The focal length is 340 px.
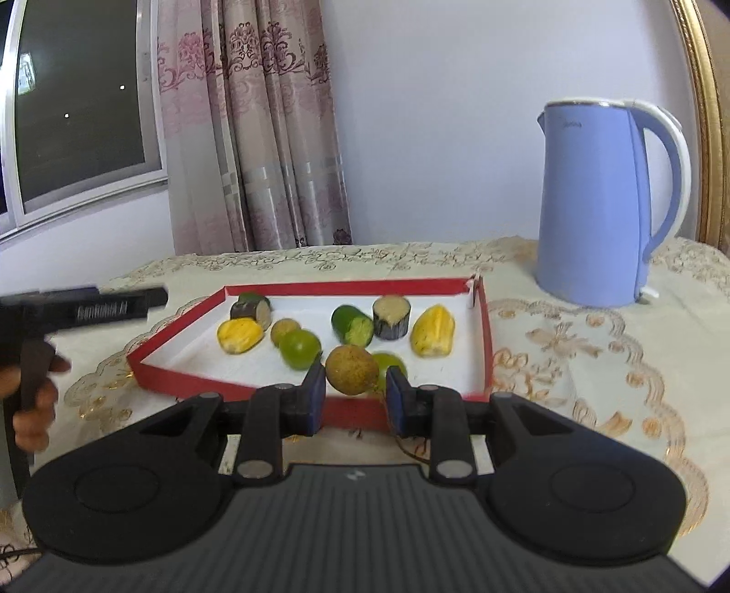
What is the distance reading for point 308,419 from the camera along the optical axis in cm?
8.7

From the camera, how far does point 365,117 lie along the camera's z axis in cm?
117.7

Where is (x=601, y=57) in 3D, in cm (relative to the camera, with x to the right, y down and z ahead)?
(64.4, -60.4, 54.6)

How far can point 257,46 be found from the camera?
0.85 metres

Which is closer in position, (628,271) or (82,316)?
(82,316)

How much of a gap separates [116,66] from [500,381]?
1354 mm

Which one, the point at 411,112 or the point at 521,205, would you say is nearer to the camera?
the point at 521,205

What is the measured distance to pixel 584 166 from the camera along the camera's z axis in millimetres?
279

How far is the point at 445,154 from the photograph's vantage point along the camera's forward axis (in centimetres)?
103.5

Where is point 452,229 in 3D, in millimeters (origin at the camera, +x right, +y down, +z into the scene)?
(337, -206, 1126)

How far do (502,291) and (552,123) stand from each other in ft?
0.69

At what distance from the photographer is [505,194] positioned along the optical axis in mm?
956

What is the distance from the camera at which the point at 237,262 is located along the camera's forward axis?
25.02 inches

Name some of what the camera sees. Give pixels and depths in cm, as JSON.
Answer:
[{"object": "pale blue electric kettle", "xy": [602, 200], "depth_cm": 27.7}, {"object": "yellow jackfruit-like segment", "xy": [433, 337], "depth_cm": 27.1}, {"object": "cut green cucumber chunk", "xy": [352, 325], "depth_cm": 29.6}, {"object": "embroidered cream tablecloth", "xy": [593, 365], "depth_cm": 22.5}]

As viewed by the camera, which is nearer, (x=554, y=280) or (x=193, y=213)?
(x=554, y=280)

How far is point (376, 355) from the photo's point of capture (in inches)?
9.23

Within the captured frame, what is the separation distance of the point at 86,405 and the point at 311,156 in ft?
3.52

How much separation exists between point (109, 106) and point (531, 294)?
1274 mm
